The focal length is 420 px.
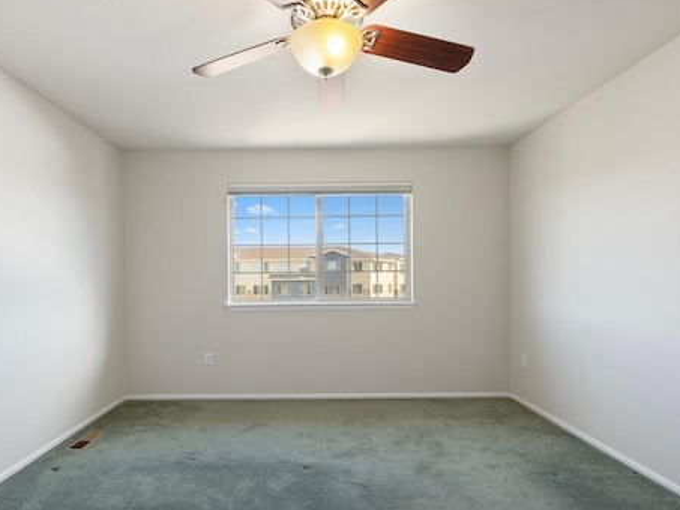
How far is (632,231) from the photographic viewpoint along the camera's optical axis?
8.61ft

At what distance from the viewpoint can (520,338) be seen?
386cm

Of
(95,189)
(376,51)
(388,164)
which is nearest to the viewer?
(376,51)

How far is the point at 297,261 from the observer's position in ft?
13.3

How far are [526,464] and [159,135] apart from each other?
3580 mm

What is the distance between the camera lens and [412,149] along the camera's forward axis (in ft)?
13.2

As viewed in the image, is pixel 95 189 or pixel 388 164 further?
pixel 388 164

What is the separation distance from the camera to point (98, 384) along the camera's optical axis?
322cm

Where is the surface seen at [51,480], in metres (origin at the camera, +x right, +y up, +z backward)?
(-1.63, -1.28, -2.14)

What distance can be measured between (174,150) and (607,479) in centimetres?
403

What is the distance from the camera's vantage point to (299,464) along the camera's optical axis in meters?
2.47

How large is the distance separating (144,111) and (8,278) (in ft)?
4.73

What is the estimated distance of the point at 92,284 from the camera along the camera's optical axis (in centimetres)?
321

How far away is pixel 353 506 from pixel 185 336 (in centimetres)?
237

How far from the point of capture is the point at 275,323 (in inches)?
152

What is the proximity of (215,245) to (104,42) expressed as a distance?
2024mm

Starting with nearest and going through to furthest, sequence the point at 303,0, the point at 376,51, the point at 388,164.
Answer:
the point at 303,0 < the point at 376,51 < the point at 388,164

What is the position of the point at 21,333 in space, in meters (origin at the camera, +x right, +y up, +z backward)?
(-1.95, -0.48, -2.35)

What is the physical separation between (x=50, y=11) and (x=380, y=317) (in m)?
3.19

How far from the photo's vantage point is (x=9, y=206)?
7.54ft

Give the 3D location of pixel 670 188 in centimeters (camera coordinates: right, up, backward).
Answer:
(173, 34, -239)

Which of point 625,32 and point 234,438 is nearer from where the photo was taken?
point 625,32

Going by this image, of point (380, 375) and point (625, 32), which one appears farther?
point (380, 375)
